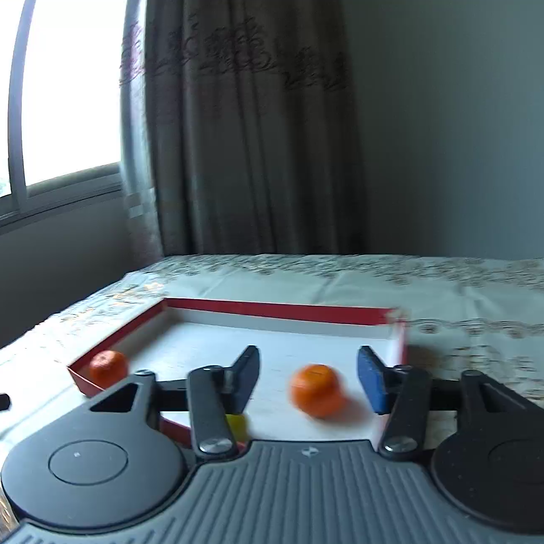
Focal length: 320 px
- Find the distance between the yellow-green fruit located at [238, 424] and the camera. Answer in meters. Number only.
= 0.192
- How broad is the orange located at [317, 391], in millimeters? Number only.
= 42
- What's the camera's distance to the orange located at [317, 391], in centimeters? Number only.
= 22.5
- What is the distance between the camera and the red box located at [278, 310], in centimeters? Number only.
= 36.2
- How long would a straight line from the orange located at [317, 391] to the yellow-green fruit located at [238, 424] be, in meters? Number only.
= 0.064
